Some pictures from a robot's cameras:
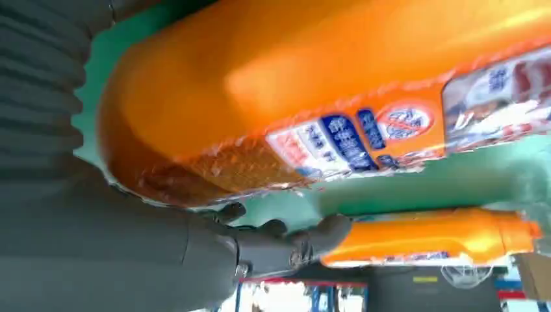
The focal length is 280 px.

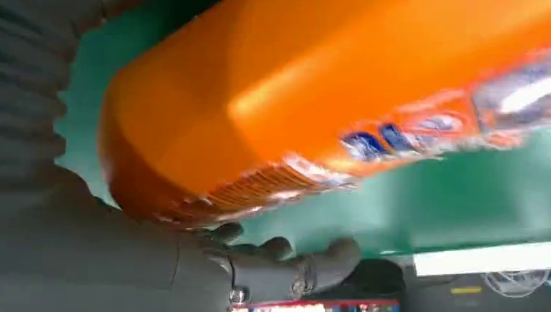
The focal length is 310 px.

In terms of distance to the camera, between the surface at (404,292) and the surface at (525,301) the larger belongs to the surface at (404,292).
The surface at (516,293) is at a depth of 723 mm.
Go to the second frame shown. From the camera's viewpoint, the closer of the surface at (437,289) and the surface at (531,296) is the surface at (531,296).
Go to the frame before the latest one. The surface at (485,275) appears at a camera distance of 754 mm.
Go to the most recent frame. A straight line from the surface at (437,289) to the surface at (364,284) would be 221 mm long.
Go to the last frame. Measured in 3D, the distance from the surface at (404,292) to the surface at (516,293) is 254 mm.
